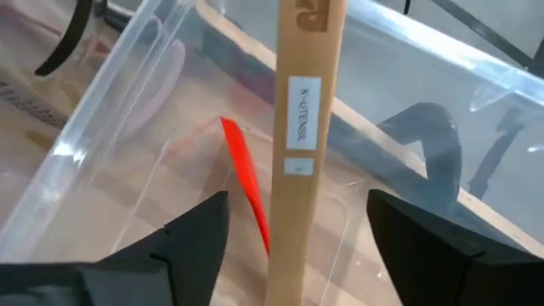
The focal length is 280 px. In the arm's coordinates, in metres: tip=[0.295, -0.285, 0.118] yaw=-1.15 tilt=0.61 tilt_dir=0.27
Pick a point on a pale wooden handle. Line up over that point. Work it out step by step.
Pale wooden handle: at (299, 127)
Going straight down, the gripper lands at: (303, 200)
Gap right in the picture: about -0.003 m
Gap up in the picture: about 0.024 m
Picture right, in the arm's axes = (cos(yaw), sin(yaw)) = (cos(-1.15), sin(-1.15)) = (0.408, -0.913)
Picture up, in the arm's axes = (-sin(yaw), cos(yaw)) = (0.913, 0.408)
Move = gap right * picture right + gap up * picture up = -0.003 * (0.408, -0.913) + 0.024 * (0.913, 0.408) = (0.021, 0.013) m
New position = tip + move = (0.295, -0.285) + (0.021, 0.013) = (0.316, -0.272) m
Length of the move = sqrt(0.021^2 + 0.013^2) = 0.025 m
Already lined up (within 0.02 m)? 0.025 >= 0.02, so no
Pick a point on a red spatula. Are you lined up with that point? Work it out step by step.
Red spatula: at (247, 182)
Going straight down, the gripper lands at: (303, 200)
Gap right in the picture: about -0.022 m
Gap up in the picture: about 0.021 m
Picture right, in the arm's axes = (cos(yaw), sin(yaw)) = (cos(-1.15), sin(-1.15)) = (0.408, -0.913)
Picture up, in the arm's axes = (-sin(yaw), cos(yaw)) = (0.913, 0.408)
Move = gap right * picture right + gap up * picture up = -0.022 * (0.408, -0.913) + 0.021 * (0.913, 0.408) = (0.010, 0.029) m
New position = tip + move = (0.295, -0.285) + (0.010, 0.029) = (0.305, -0.256) m
Length of the move = sqrt(0.010^2 + 0.029^2) = 0.031 m
Lined up (within 0.02 m)? 0.031 >= 0.02, so no
